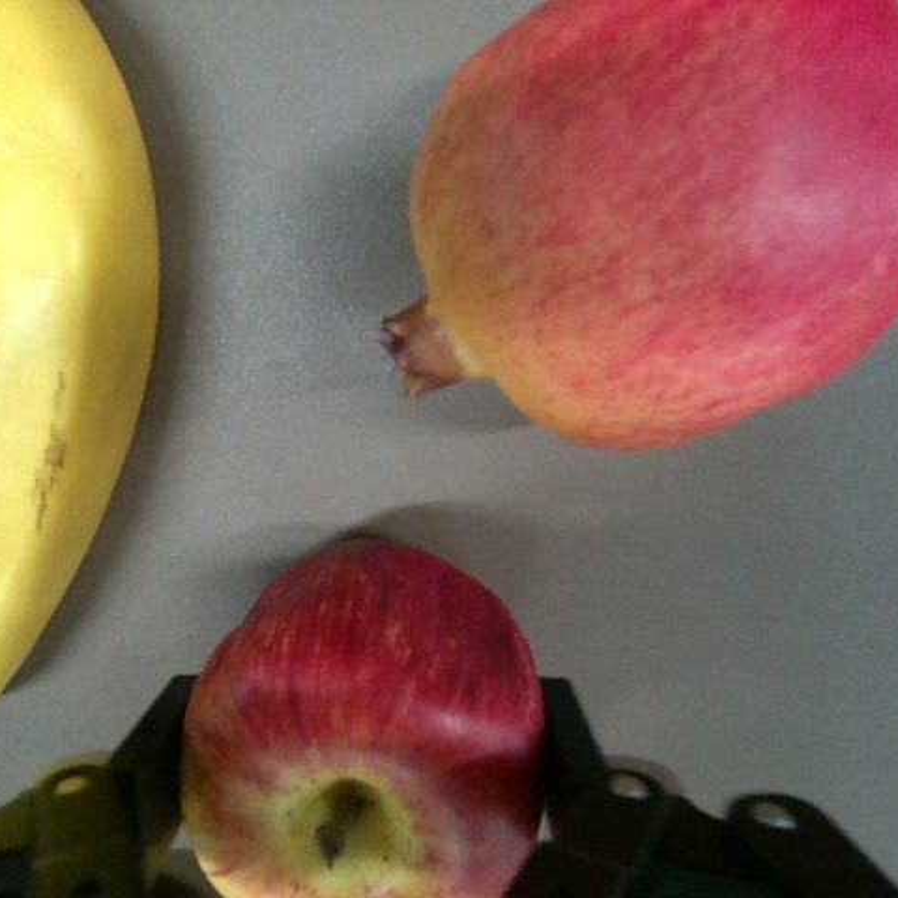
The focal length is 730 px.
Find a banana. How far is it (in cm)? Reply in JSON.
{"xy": [17, 111], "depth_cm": 12.4}
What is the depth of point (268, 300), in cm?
16.4
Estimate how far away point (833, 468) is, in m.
0.165
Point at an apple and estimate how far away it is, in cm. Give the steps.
Pixel: (362, 749)
Edge pixels: (186, 718), (541, 718)
Apparent size = 541 − 186 = 355 px
Physical size ≈ 6.2 cm
Distance = focal length × physical size ÷ apparent size = 730 × 6.2 ÷ 355 = 12.7 cm
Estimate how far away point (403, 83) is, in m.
0.151
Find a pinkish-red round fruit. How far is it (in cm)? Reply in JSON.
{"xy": [678, 197], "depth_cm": 8.6}
